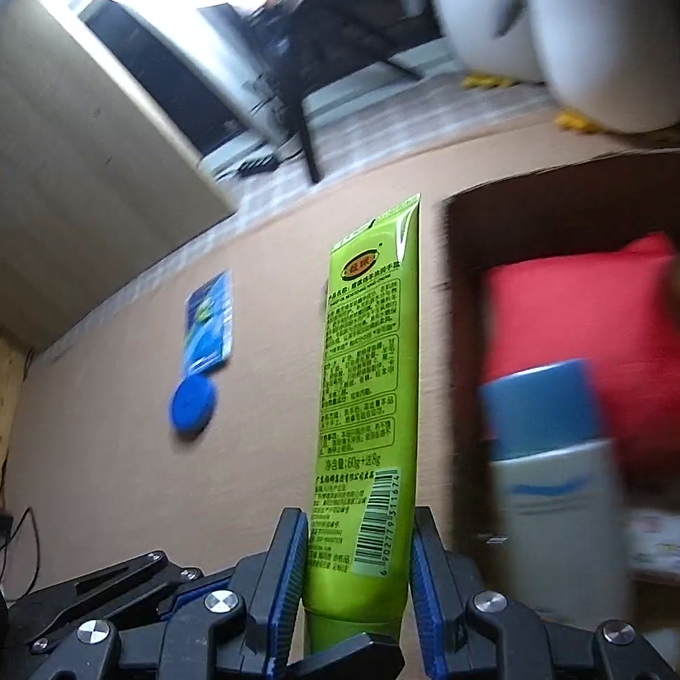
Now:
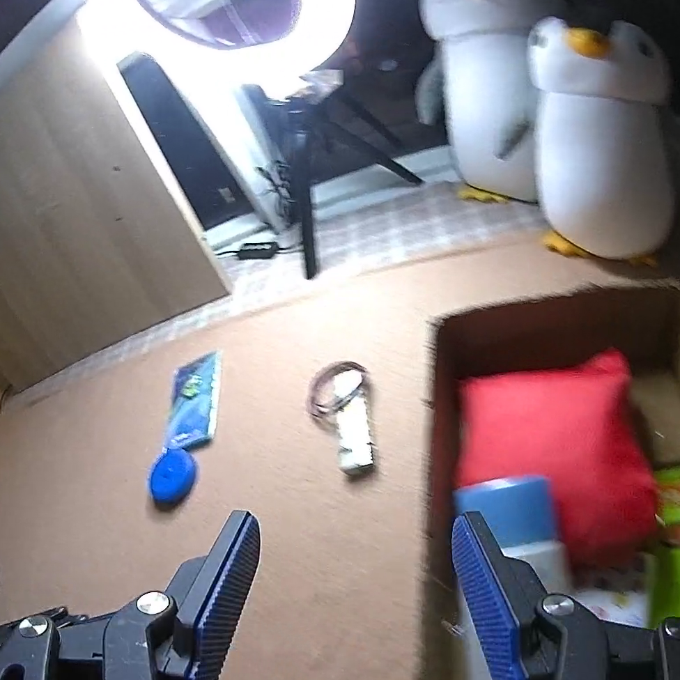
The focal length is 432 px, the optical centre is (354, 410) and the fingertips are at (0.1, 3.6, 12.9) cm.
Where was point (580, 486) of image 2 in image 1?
[624, 379]
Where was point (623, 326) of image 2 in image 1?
[652, 199]
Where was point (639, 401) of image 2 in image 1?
out of view
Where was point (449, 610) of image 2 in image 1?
[482, 521]
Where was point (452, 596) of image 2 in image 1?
[484, 504]
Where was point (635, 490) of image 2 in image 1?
out of view
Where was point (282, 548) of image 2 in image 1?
[307, 462]
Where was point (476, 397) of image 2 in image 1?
[501, 284]
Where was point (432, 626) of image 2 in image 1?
[464, 540]
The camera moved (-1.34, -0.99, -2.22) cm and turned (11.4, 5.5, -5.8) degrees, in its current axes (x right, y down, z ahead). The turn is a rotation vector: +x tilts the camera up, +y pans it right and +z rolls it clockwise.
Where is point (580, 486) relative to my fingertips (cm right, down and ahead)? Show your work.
Match in image 1: (624, 379)
Lens distortion: too large to triangulate
Depth by eye ≈ 17.3 cm
Right of the camera ≈ 10.2 cm
Down from the camera ≈ 3.4 cm
Offset = (right, down, depth) - fingertips = (10.2, 3.4, 17.3) - (0.1, 3.6, 12.9) = (10.1, -0.2, 4.4) cm
Between the fingers? no
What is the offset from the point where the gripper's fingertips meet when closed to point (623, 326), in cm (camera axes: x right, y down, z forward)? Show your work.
Match in image 1: (652, 199)
Lens distortion: too large to triangulate
Depth by eye ≈ 23.4 cm
Right of the camera ≈ 17.3 cm
Down from the camera ≈ -5.4 cm
Offset = (right, down, depth) - fingertips = (17.3, -5.4, 23.4) - (0.1, 3.6, 12.9) = (17.2, -9.0, 10.5) cm
Between the fingers? no
